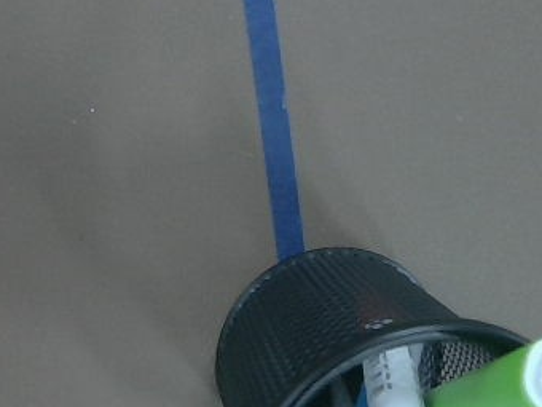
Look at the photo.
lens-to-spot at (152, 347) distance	254 mm
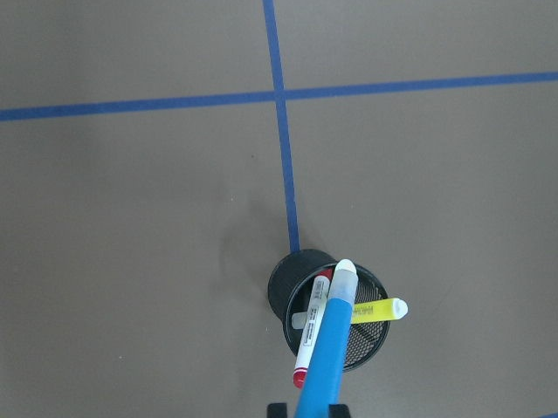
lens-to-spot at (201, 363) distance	401 mm
